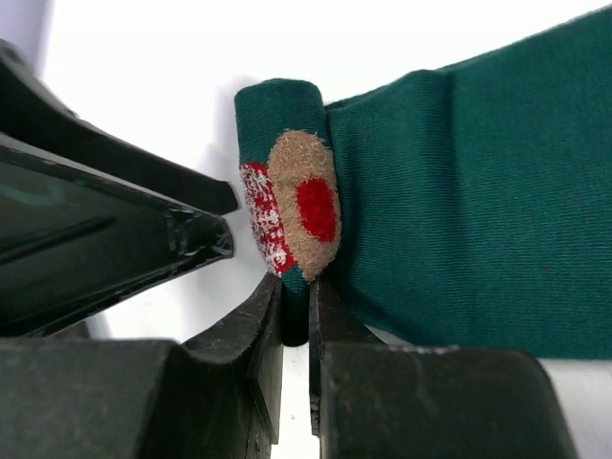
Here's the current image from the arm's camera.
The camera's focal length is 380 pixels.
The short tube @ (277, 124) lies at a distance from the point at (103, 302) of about 75 millimeters.
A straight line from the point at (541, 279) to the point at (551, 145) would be 34 millimeters long.
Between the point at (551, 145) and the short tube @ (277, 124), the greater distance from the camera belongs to the short tube @ (277, 124).
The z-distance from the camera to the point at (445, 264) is 108 millimeters.
